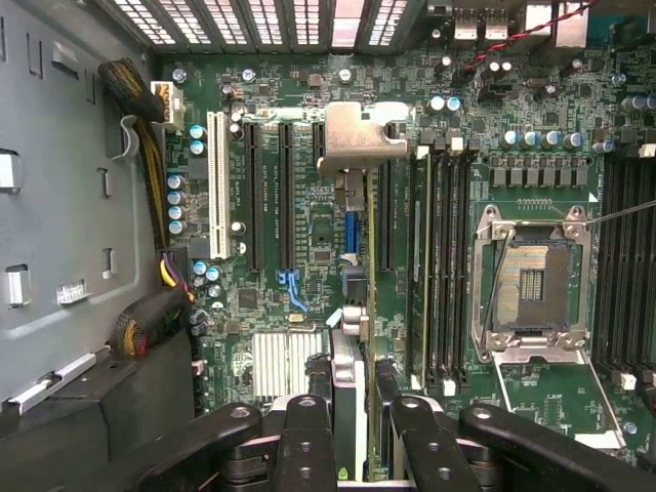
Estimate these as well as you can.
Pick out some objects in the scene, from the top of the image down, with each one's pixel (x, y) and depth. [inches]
1. black cable bundle: [121, 78], 7.0 in
2. blue capacitor: [453, 104], 9.5 in
3. black PCIe slot: [318, 128], 9.5 in
4. black PCIe slot: [252, 132], 9.6 in
5. blue capacitor: [198, 132], 9.4 in
6. white PCI slot: [218, 163], 9.3 in
7. black PCIe slot: [286, 171], 9.7 in
8. black PCIe slot: [385, 171], 9.7 in
9. blue capacitor: [175, 181], 9.5 in
10. blue capacitor: [175, 197], 9.6 in
11. black memory slot: [444, 205], 9.9 in
12. green motherboard: [488, 223], 10.0 in
13. blue capacitor: [175, 227], 9.6 in
14. blue capacitor: [200, 268], 9.7 in
15. blue capacitor: [212, 274], 9.7 in
16. black memory slot: [411, 286], 10.0 in
17. black cable bundle: [149, 321], 7.5 in

